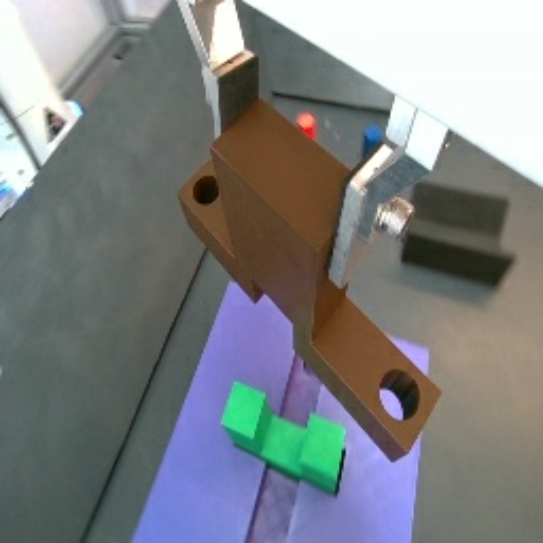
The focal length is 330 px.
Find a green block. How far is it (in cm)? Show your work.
Location: (323, 448)
Opposite edges: (304, 448), (341, 457)
Size in the image = √((341 - 304)² + (457 - 448)²) = 38 px
Real size ≈ 2.9 cm
Depth = focal length · real size / size in the image = 330 · 2.9 / 38 = 25.2 cm
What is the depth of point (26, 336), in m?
0.35
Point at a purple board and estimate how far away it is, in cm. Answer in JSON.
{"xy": [206, 488], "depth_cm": 31.2}
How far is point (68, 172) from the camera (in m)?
0.39
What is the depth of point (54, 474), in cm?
34.4
